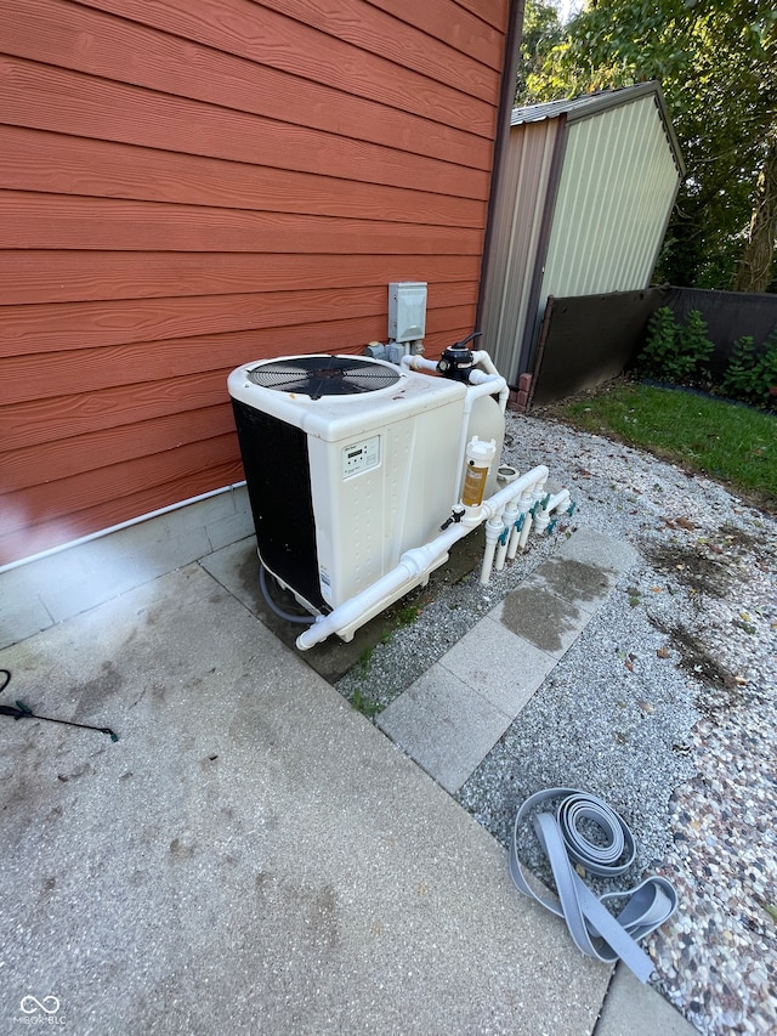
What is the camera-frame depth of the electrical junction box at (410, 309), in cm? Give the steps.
Opposite edges: (407, 281), (407, 342)
Physical size parallel to the image plane ≈ 38.1 cm
Apparent size = 342 - 281 = 61 px
Focal length ≈ 450 px
Distance = focal length * physical size / apparent size = 450 * 38.1 / 61 = 281.1 cm
